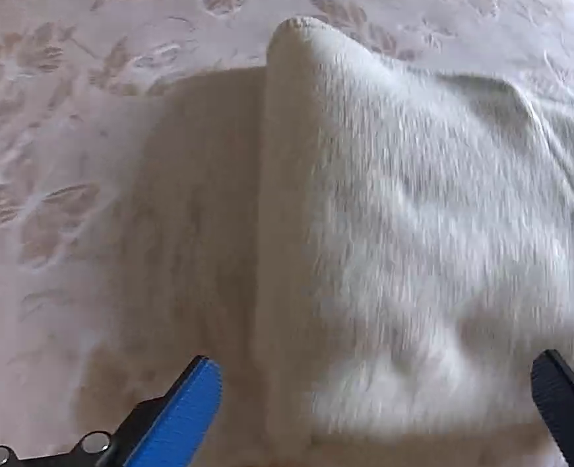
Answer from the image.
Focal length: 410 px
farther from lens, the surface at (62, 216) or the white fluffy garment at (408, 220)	the surface at (62, 216)
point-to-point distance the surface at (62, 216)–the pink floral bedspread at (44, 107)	97 mm
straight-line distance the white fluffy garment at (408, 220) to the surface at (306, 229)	46 mm
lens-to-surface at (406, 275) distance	165 mm
